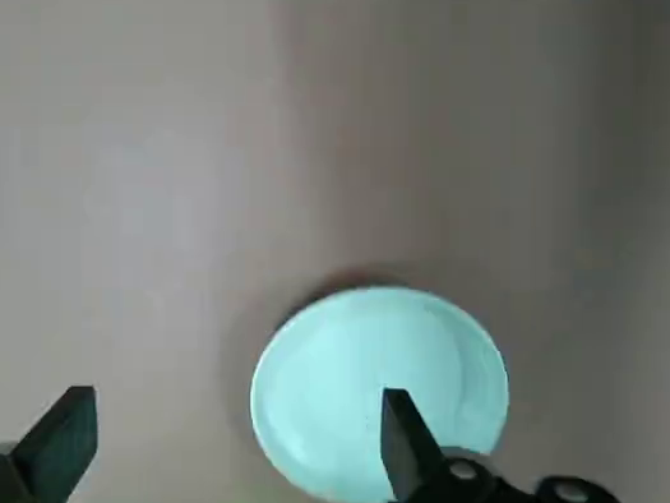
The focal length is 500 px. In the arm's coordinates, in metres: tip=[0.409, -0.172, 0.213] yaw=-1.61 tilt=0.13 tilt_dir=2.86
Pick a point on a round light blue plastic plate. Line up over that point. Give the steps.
Round light blue plastic plate: pixel (360, 342)
Spot straight below the gripper: (270, 229)
Error right in the image ≈ 0.070 m
Error up in the image ≈ -0.088 m
Image right, in the arm's axes = (cos(yaw), sin(yaw)) = (cos(-1.61), sin(-1.61)) = (-0.039, -0.999)
Image up, in the arm's axes = (-sin(yaw), cos(yaw)) = (0.999, -0.039)
Move = error right * image right + error up * image up = 0.070 * (-0.039, -0.999) + (-0.088) * (0.999, -0.039) = (-0.091, -0.066) m
Target = tip + move = (0.409, -0.172) + (-0.091, -0.066) = (0.318, -0.238) m
Distance to move = sqrt((-0.091)^2 + (-0.066)^2) = 0.112 m
Lined up to begin with (within 0.02 m)? 0.112 >= 0.02, so no
